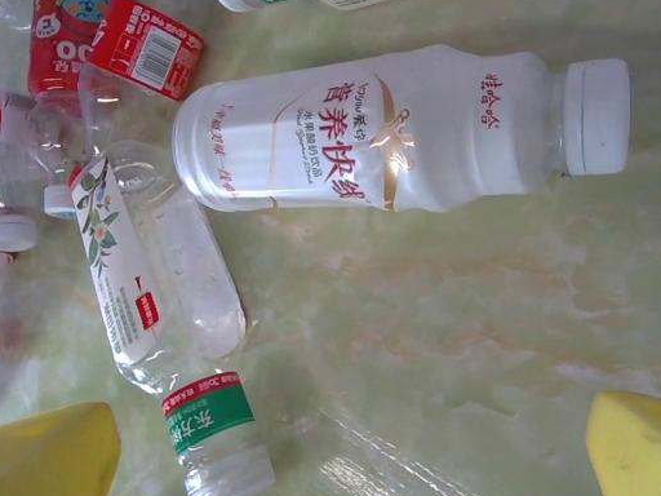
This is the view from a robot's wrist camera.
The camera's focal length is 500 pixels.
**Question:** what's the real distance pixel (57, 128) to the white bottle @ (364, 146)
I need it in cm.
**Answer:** 25.7 centimeters

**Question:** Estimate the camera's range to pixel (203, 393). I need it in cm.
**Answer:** 24.8 centimeters

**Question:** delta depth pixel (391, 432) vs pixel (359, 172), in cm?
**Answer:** 4.2 centimeters

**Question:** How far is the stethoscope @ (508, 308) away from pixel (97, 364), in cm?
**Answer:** Not in frame

